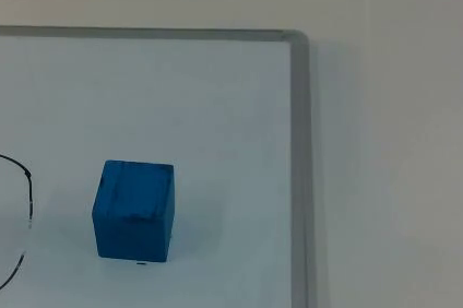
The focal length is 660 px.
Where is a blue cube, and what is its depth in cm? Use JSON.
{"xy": [135, 201], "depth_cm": 43.4}
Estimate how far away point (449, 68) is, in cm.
58.4
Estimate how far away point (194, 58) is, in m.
0.610
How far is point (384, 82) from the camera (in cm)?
57.8
